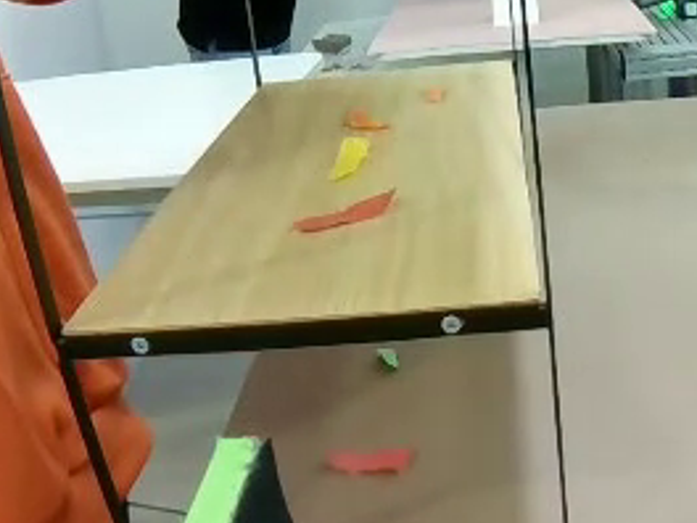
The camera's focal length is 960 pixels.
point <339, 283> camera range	39.7cm.
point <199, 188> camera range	53.4cm.
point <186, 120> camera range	132.2cm.
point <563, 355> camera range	62.4cm.
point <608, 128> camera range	103.1cm.
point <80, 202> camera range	112.5cm.
